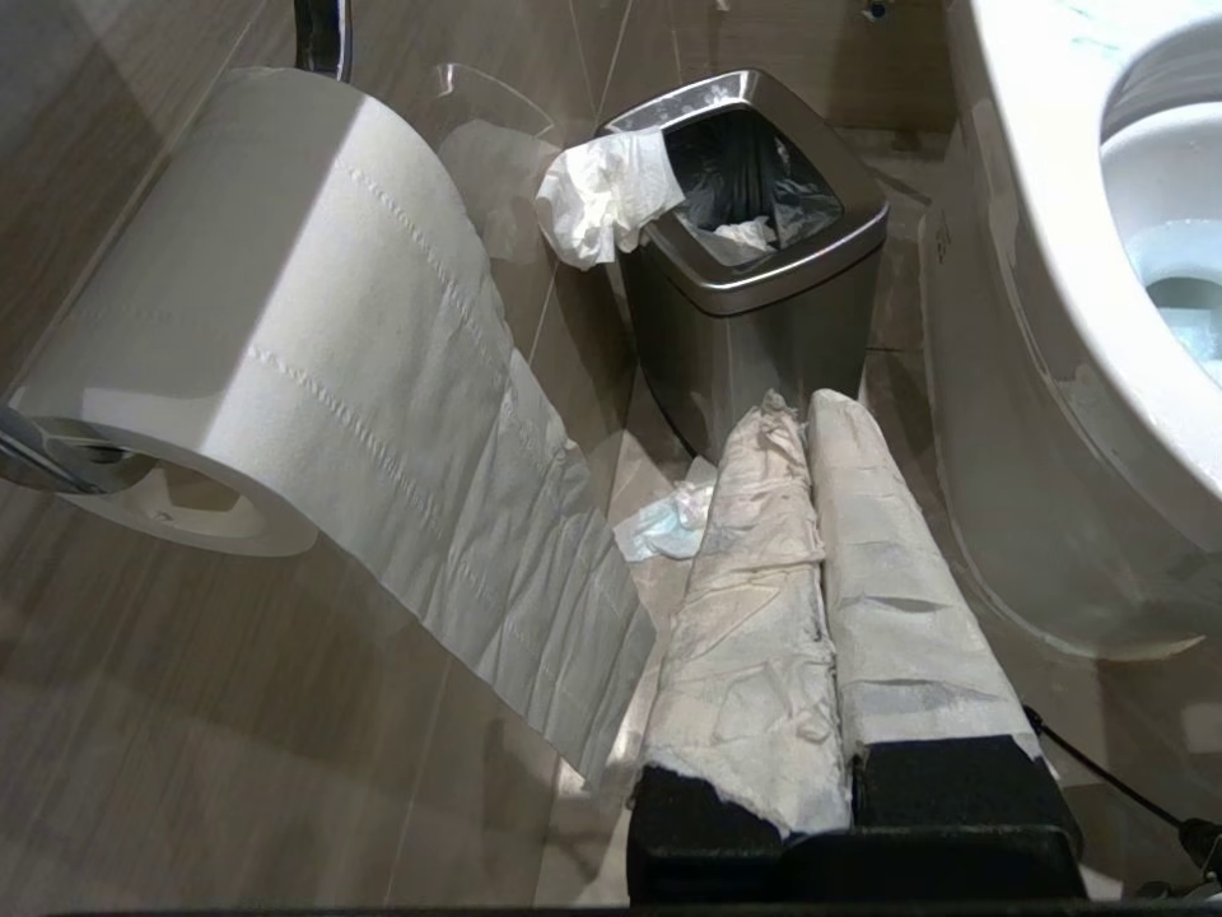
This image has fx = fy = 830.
The true width of the tissue scrap at pixel (611, 189) is 10.8 centimeters.
Comparing the toilet roll at pixel (278, 348) and the tissue scrap at pixel (611, 189), the smaller distance from the camera belongs to the toilet roll.
